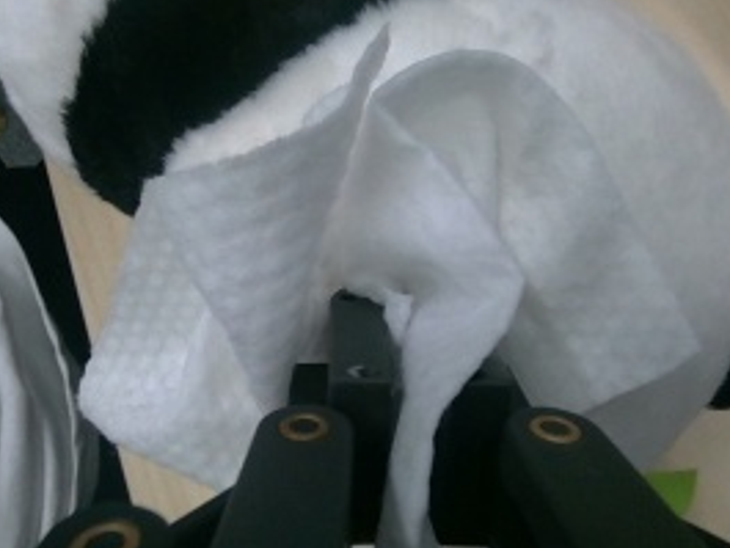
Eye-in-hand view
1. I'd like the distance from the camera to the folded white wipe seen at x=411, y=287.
It's roughly 93 mm from the lens.
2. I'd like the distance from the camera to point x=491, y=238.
It's roughly 83 mm from the lens.
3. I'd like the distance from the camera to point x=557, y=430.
It's roughly 72 mm from the lens.
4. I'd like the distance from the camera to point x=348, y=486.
It's roughly 61 mm from the lens.
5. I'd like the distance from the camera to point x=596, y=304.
It's roughly 89 mm from the lens.
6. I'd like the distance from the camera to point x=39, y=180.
It's roughly 359 mm from the lens.
